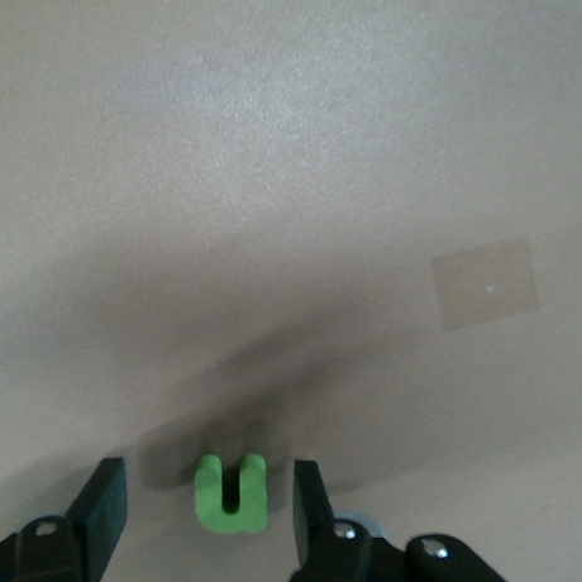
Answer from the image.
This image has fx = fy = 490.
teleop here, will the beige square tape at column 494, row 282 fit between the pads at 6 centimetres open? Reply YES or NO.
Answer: YES
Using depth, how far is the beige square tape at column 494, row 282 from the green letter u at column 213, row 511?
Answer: 11.5 centimetres
